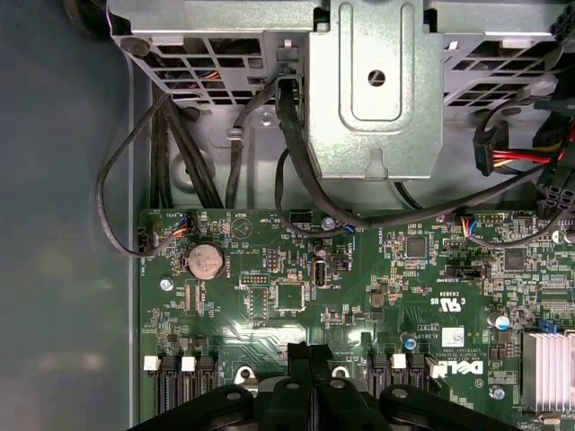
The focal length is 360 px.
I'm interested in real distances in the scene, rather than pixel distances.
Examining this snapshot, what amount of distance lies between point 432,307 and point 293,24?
6.64 inches

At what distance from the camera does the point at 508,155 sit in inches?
6.62

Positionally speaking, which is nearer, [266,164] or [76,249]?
[76,249]

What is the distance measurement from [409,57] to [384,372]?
0.162 metres

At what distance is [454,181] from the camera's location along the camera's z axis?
221mm

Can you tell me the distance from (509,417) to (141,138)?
0.275 meters

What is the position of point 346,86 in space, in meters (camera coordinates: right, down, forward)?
(0.021, -0.048, 0.126)

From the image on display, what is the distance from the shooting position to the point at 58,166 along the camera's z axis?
138mm

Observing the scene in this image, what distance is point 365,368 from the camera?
20.8cm

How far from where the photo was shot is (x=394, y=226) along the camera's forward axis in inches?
8.21

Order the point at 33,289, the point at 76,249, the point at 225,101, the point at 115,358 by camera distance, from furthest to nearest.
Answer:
the point at 225,101
the point at 115,358
the point at 76,249
the point at 33,289

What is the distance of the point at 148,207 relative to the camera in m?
0.217

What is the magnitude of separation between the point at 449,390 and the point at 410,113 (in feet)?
0.550

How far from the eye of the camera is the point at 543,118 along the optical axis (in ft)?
0.715

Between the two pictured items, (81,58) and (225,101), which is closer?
(81,58)

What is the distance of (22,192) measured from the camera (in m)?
0.118

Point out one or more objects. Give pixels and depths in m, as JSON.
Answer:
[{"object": "coin battery", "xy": [204, 260], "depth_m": 0.202}]

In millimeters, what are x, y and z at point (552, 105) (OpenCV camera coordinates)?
(96, -42, 128)
